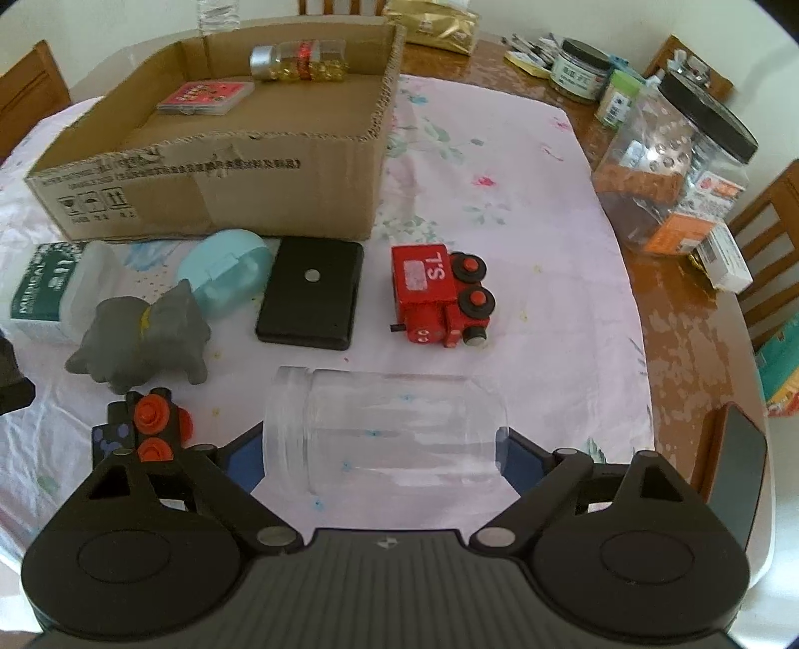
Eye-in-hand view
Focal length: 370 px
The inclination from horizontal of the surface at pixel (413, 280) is 4°.
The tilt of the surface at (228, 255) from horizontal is 1°.
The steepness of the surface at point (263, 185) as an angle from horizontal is 89°.
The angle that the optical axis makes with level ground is 61°.
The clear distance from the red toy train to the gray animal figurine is 93 mm.
